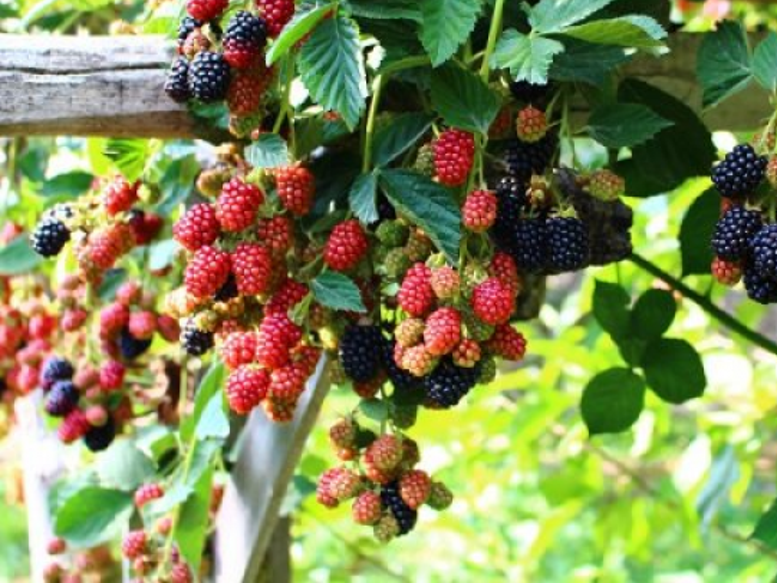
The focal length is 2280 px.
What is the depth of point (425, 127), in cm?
88.8
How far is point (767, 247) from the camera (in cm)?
81.0
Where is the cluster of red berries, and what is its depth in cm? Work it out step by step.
Location: (769, 216)
Endpoints: (767, 124), (770, 303)
Size in pixels = sqrt((770 - 767)**2 + (303 - 124)**2) = 179 px
Actual size ~ 6.5 cm
Depth = focal length * actual size / size in pixels = 2280 * 6.5 / 179 = 82.8 cm
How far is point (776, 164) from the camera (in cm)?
82.2
